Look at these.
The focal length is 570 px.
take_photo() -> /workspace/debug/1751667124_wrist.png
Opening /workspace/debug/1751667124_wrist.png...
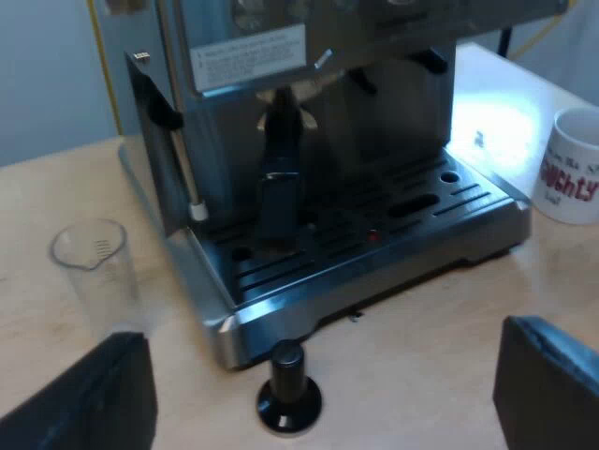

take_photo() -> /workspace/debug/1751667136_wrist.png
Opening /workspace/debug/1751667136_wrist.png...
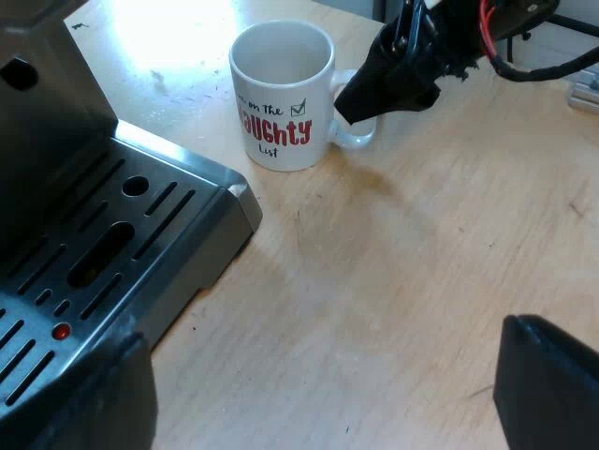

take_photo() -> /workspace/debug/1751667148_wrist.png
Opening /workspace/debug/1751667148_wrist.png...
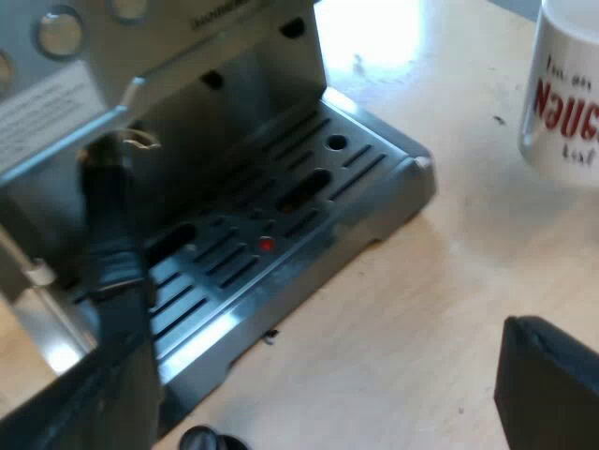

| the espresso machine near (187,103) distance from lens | 0.41 m |
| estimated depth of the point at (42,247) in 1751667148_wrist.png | 0.39 m |
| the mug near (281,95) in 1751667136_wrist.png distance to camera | 0.41 m |
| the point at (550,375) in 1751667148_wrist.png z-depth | 0.10 m |
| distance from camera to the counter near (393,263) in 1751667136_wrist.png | 0.43 m |
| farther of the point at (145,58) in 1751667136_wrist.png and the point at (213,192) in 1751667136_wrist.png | the point at (145,58) in 1751667136_wrist.png |
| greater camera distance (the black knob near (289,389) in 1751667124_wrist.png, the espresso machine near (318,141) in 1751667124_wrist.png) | the espresso machine |
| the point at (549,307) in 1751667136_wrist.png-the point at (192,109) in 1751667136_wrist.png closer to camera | the point at (549,307) in 1751667136_wrist.png |
